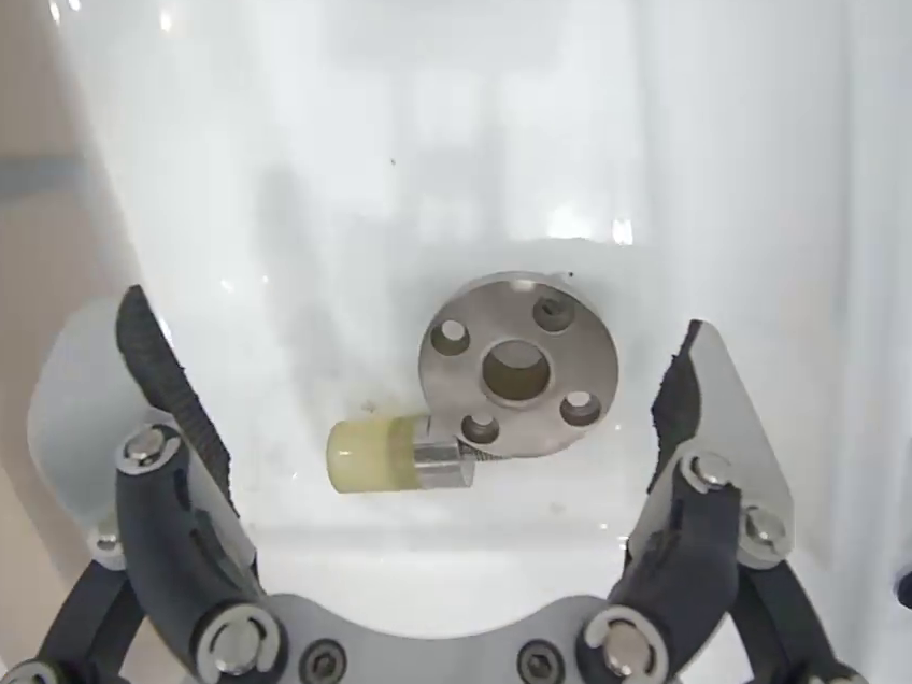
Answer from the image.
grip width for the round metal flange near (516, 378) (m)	0.056
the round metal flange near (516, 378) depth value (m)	0.149
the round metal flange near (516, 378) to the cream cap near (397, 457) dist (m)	0.051
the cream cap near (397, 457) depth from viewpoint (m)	0.170
